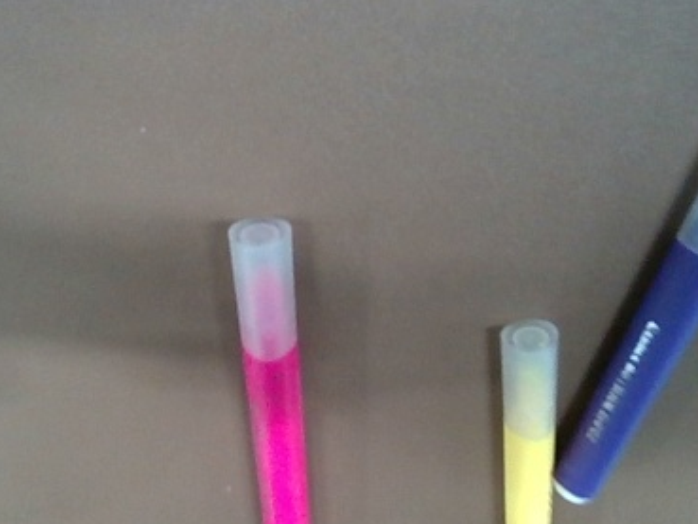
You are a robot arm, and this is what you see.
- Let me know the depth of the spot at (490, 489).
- Roughly 25 centimeters
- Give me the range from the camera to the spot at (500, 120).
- Roughly 17 centimeters
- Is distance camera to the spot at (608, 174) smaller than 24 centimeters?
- Yes
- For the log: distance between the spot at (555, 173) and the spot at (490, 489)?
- Roughly 12 centimeters
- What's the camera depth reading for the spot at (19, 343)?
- Roughly 20 centimeters
